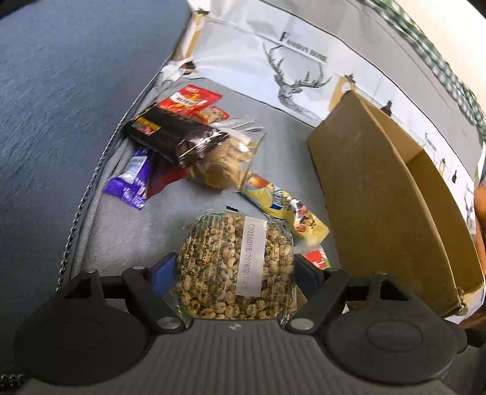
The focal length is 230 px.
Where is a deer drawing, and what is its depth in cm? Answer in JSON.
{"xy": [287, 89], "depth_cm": 48.7}
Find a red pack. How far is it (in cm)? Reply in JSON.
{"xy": [189, 99], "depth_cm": 31.0}
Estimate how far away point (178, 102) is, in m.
0.297
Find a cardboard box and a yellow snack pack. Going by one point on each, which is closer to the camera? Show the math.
Cardboard box: pixel (397, 221), depth ≈ 19.1 cm
Yellow snack pack: pixel (275, 202), depth ≈ 23.9 cm
Compare the depths: 19.1 < 23.9
Closer to the camera: cardboard box
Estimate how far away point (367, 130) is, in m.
0.254
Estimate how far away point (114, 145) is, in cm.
19.4
